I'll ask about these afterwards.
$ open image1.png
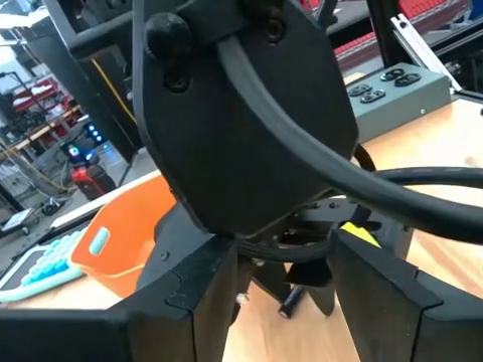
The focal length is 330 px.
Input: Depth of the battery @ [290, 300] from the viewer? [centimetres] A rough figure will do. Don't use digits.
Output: Twenty-five centimetres
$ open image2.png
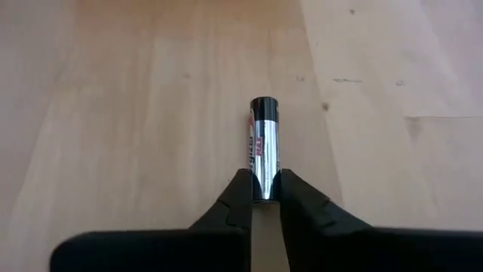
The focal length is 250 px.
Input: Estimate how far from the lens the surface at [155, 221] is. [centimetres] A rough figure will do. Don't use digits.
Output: Ten centimetres
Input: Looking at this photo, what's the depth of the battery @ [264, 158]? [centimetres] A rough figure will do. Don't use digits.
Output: Ten centimetres
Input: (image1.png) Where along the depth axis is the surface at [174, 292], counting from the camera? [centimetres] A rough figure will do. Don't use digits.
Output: Six centimetres
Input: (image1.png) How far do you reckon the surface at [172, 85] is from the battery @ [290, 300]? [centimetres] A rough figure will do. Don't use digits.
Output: Twenty-one centimetres
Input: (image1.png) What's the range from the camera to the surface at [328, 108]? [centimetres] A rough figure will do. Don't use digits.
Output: Nine centimetres
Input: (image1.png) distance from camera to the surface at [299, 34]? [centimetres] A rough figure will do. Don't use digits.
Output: Nine centimetres
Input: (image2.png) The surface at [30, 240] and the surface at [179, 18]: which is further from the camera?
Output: The surface at [179, 18]
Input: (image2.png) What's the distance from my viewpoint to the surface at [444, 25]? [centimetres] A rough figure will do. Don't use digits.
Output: Sixteen centimetres
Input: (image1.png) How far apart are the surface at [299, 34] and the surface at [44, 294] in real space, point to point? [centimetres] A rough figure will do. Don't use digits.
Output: Fifty-one centimetres
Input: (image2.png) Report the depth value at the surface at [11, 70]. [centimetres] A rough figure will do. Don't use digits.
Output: Eleven centimetres
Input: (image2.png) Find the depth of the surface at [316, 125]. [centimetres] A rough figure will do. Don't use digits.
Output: Twelve centimetres
